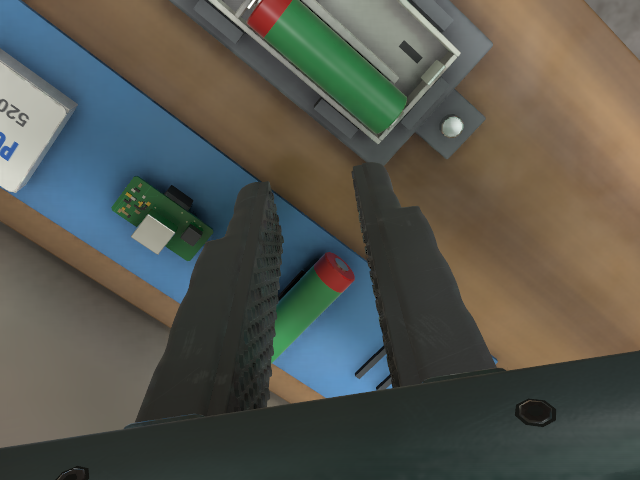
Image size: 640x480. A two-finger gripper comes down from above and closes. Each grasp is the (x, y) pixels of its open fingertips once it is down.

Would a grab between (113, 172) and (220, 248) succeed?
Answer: Yes

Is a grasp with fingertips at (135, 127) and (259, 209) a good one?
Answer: No

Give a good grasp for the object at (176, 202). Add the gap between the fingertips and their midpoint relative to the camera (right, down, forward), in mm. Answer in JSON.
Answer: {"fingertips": [[137, 251], [197, 176]], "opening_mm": 47, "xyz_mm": [-69, -11, 260]}

